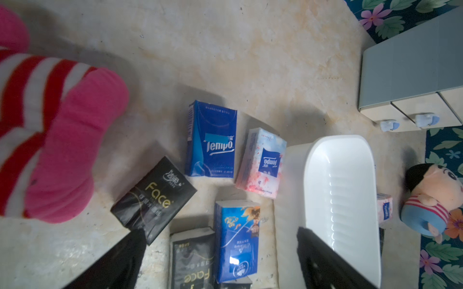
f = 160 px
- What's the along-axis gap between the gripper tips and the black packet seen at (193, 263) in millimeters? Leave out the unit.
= 31
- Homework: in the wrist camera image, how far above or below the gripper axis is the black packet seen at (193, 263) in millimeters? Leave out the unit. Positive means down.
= 82
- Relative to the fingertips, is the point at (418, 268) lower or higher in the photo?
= lower
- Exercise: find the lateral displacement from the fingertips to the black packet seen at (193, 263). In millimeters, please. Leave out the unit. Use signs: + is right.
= -31
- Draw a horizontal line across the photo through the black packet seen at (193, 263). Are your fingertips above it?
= yes
